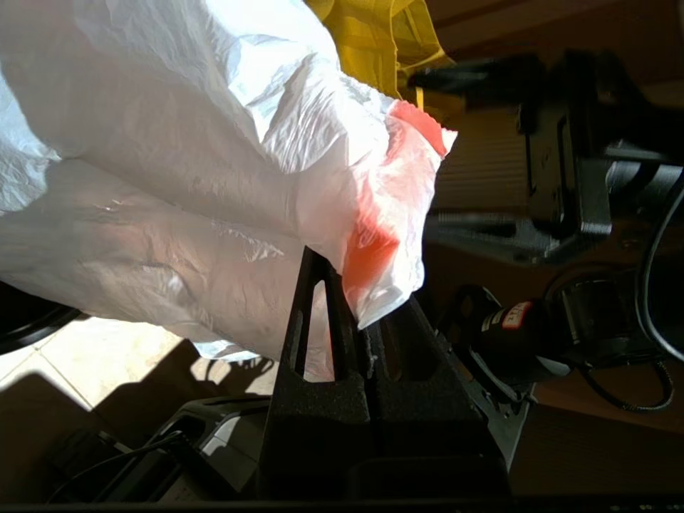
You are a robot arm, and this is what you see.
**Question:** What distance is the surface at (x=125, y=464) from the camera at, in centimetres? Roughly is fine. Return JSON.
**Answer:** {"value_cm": 48}

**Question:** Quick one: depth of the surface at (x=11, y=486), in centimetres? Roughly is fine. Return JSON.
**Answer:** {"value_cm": 56}

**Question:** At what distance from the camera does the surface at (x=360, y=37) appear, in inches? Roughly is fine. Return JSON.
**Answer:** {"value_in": 21}

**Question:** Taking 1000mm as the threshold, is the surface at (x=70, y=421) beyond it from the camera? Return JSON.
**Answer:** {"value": false}

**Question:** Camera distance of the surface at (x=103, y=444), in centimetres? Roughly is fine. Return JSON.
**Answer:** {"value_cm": 58}

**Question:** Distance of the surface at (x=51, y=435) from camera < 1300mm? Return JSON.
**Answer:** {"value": true}

